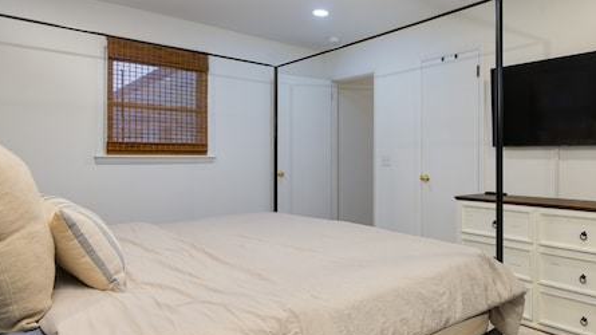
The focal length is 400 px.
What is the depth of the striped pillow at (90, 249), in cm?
124.1
